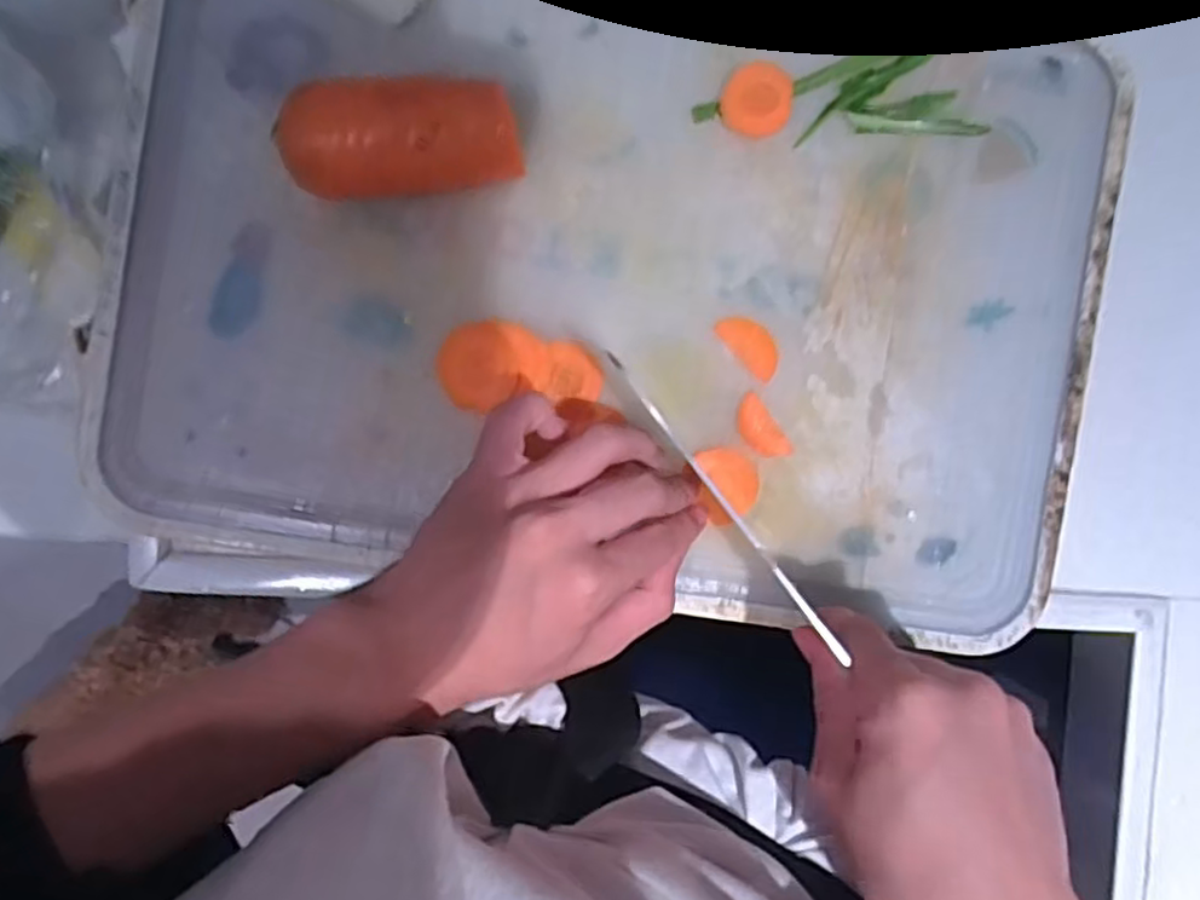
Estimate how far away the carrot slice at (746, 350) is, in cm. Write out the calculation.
Endpoints: (718, 319), (772, 378)
True size ≈ 3.4 cm
Size in the image = √((772 − 718)² + (378 − 319)²) = 80 px
Focal length ≈ 830 px
Depth = focal length × true size / size in the image = 830 × 3.4 / 80 = 35.3 cm
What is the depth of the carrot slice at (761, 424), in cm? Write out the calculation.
Endpoints: (744, 394), (786, 455)
True size ≈ 3.2 cm
Size in the image = √((786 − 744)² + (455 − 394)²) = 74 px
Depth = focal length × true size / size in the image = 830 × 3.2 / 74 = 35.9 cm
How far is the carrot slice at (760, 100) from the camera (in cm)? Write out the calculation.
Endpoints: (756, 60), (756, 139)
True size ≈ 3.3 cm
Size in the image = 139 − 60 = 79 px
Depth = focal length × true size / size in the image = 830 × 3.3 / 79 = 34.7 cm
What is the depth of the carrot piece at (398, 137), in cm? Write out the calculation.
Endpoints: (273, 142), (519, 129)
True size ≈ 9.6 cm
Size in the image = √((519 − 273)² + (142 − 129)²) = 246 px
Depth = focal length × true size / size in the image = 830 × 9.6 / 246 = 32.4 cm
